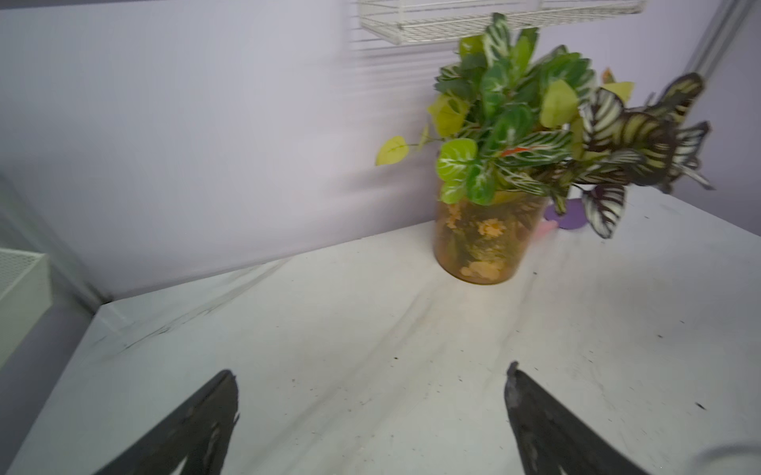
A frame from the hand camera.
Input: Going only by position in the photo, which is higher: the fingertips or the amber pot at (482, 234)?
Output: In the photo, the amber pot at (482, 234) appears higher than the fingertips.
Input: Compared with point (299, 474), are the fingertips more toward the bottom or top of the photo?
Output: The fingertips are nearer the top of the photo than point (299, 474).
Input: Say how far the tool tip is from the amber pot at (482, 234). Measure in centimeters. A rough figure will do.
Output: It's 32 cm.
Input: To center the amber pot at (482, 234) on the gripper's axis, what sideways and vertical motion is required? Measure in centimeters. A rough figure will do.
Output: Move 15 cm right and 8 cm down.
